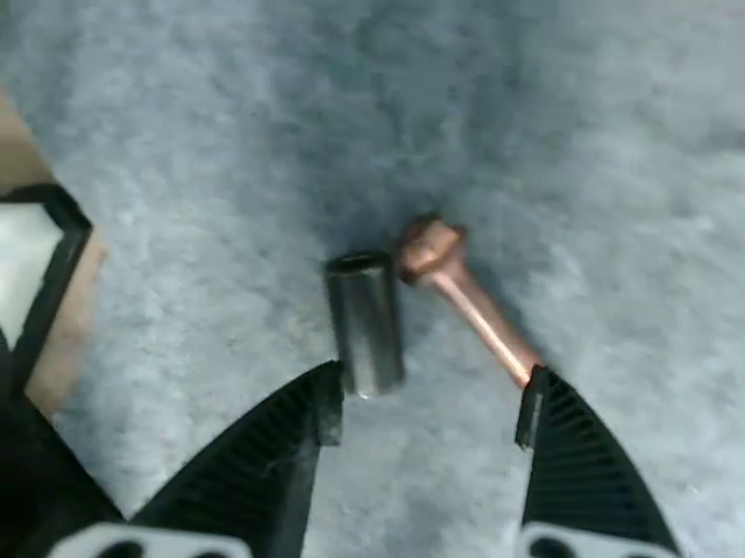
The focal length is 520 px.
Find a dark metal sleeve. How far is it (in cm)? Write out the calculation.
Pixel: (361, 279)
Opposite edges: (356, 254), (379, 394)
Span in the image = sqrt((379 - 356)**2 + (394 - 254)**2) = 142 px
Physical span ~ 3.6 cm
Distance = focal length * physical span / span in the image = 520 * 3.6 / 142 = 13.2 cm
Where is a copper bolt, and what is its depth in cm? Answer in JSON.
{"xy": [431, 252], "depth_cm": 12.4}
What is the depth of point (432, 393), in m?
0.15
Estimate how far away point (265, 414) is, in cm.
10.3
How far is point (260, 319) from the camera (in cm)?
14.3
